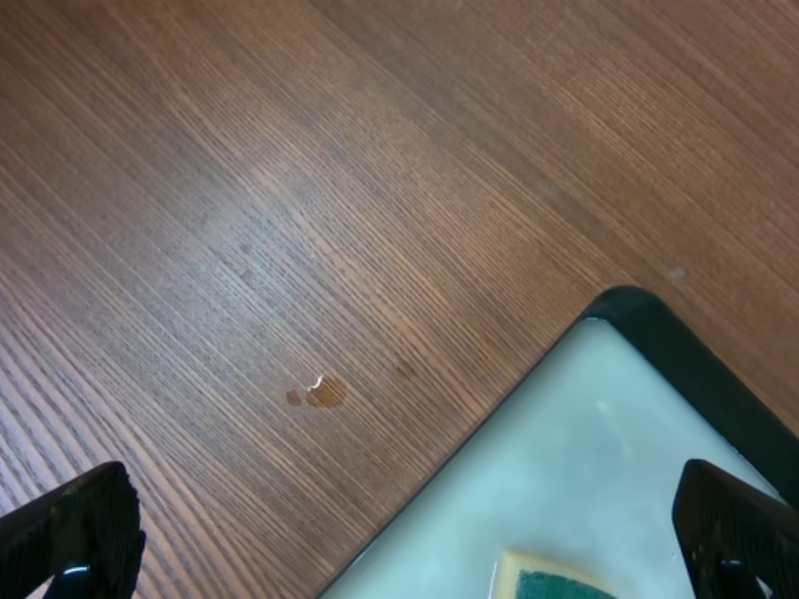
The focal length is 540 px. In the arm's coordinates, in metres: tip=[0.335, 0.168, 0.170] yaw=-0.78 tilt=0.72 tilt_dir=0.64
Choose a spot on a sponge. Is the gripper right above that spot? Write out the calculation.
Sponge: pixel (518, 568)
Going straight down, the gripper lands at: (356, 458)
Offset right in the image: about 0.075 m
Offset up in the image: about -0.048 m
Image right, in the arm's axes = (cos(yaw), sin(yaw)) = (cos(-0.78), sin(-0.78)) = (0.711, -0.703)
Image up, in the arm's axes = (-sin(yaw), cos(yaw)) = (0.703, 0.711)
Move = offset right * image right + offset up * image up = 0.075 * (0.711, -0.703) + (-0.048) * (0.703, 0.711) = (0.020, -0.087) m
New position = tip + move = (0.335, 0.168) + (0.020, -0.087) = (0.355, 0.081) m
Length of the move = sqrt(0.020^2 + (-0.087)^2) = 0.089 m
Lined up (within 0.02 m)? 0.089 >= 0.02, so no
